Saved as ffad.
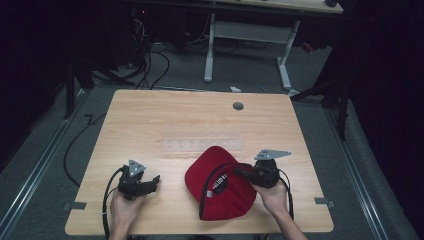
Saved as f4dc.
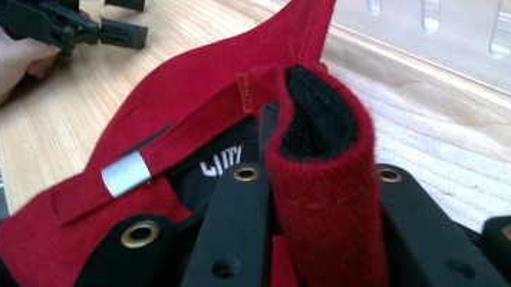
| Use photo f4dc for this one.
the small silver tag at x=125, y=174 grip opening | 27mm |
